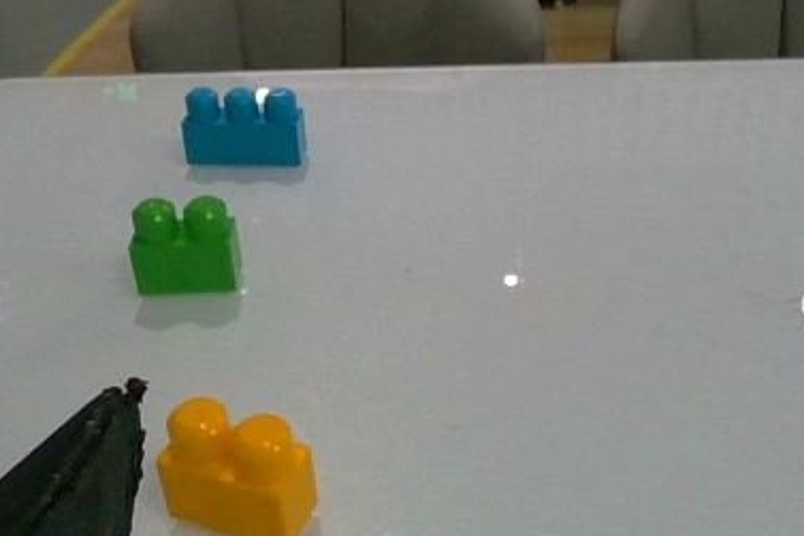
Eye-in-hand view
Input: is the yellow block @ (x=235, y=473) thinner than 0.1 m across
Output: yes
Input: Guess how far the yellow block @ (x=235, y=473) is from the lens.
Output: 0.369 m
